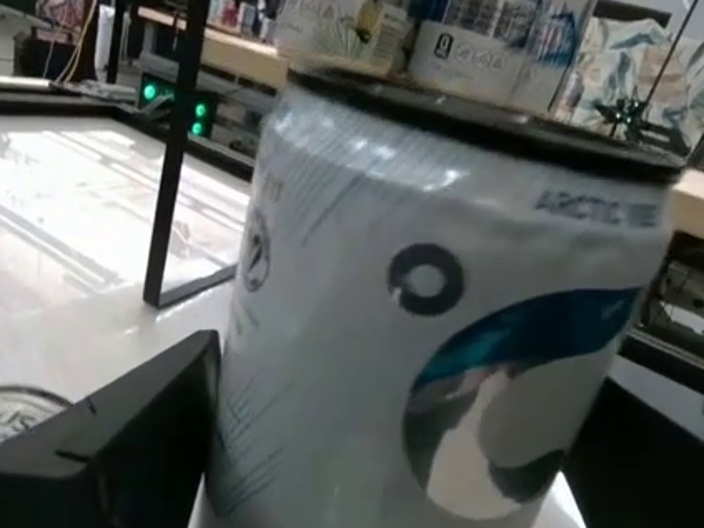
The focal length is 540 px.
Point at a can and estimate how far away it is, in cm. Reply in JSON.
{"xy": [458, 224], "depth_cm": 6.0}
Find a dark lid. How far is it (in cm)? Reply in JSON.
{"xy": [503, 130], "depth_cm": 6.0}
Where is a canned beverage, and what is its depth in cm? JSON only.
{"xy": [343, 9], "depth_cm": 22.4}
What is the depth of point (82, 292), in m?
0.288
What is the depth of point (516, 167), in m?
0.061
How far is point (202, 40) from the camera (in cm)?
25.0
